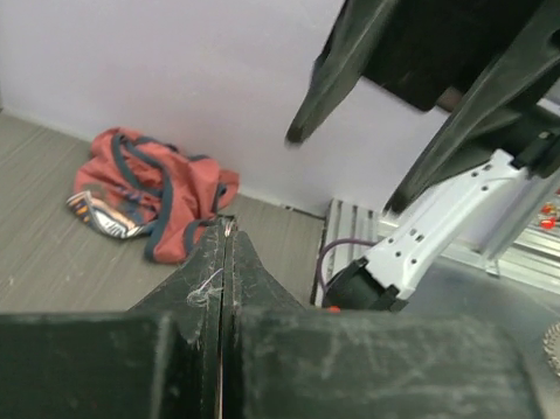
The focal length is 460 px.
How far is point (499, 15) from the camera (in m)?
0.180
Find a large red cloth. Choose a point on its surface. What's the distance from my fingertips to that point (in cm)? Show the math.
Where the fingertips would meet: pixel (221, 238), depth ~ 14.9 cm
Large red cloth: pixel (159, 190), depth ~ 73.5 cm
Ahead = object depth - fingertip depth = 73.5 - 14.9 = 58.6 cm
Right of the fingertips ~ -10.8 cm
Down from the fingertips ~ -1.0 cm
Total distance = sqrt(ahead**2 + right**2 + down**2) = sqrt(58.6**2 + (-10.8)**2 + (-1.0)**2) = 59.6 cm
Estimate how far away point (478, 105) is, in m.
0.155
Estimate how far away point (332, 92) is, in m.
0.181
